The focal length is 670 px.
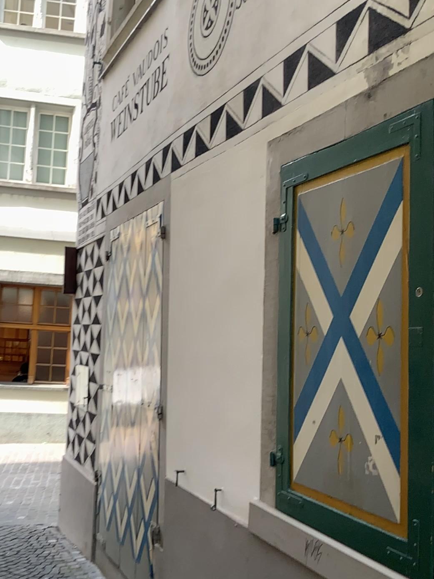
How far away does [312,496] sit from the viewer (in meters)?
2.69

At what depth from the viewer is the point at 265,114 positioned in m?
3.22

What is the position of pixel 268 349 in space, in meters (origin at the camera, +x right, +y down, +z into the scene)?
(0.24, 0.28, 3.09)

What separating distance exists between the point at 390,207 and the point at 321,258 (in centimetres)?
44

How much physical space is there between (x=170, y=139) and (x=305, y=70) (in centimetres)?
169

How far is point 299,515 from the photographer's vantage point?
2.76 meters

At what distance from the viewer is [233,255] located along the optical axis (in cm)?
349

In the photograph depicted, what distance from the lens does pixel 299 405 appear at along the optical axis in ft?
9.27

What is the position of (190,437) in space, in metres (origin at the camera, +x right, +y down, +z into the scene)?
(-0.16, 0.87, 3.91)

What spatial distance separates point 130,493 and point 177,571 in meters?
0.94

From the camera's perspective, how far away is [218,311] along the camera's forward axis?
3.64 m

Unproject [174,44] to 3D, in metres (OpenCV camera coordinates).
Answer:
(-0.29, -1.65, 4.55)

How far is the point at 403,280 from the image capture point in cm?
226

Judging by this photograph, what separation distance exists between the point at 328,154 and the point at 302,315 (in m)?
0.67

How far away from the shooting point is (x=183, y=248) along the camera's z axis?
4134 millimetres

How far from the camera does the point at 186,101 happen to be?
4192 millimetres
